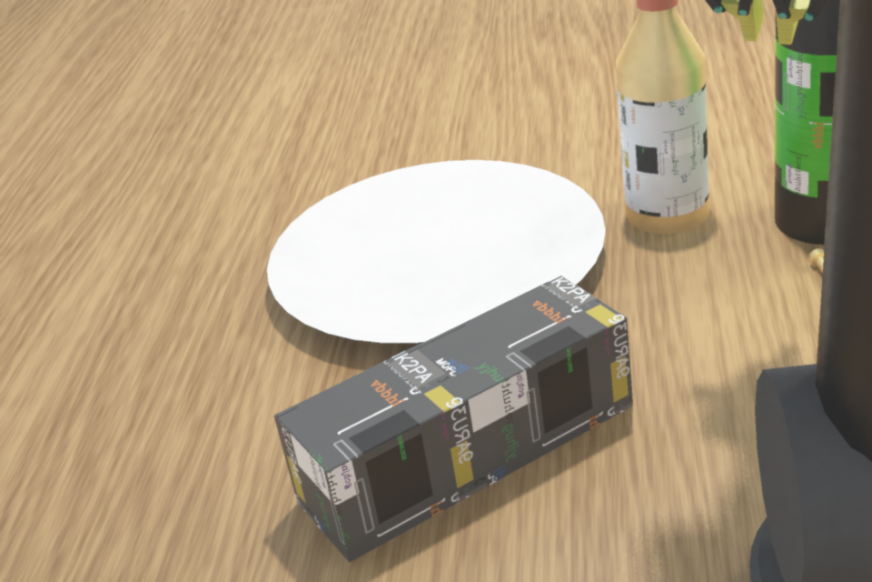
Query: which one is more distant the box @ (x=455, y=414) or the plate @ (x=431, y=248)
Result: the plate
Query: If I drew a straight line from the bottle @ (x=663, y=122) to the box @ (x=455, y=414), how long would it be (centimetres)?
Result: approximately 31.7cm
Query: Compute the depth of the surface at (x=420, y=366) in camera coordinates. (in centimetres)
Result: approximately 77.1cm
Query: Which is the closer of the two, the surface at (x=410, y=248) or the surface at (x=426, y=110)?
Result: the surface at (x=410, y=248)
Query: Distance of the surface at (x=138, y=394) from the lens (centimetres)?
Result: approximately 91.0cm
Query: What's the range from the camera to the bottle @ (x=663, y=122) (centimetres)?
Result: approximately 93.6cm
